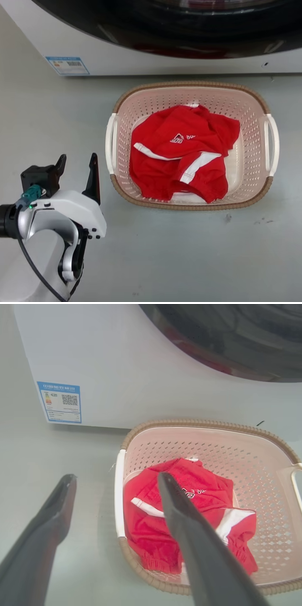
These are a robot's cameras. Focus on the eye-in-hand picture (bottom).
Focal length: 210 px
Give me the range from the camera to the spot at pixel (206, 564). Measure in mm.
62 millimetres
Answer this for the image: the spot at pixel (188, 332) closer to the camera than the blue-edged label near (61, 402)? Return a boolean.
True
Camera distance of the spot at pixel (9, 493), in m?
0.358 metres
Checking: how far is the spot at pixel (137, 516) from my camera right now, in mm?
362 millimetres
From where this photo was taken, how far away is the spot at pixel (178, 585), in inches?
9.1 inches
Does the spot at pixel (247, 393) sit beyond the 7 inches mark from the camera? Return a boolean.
True
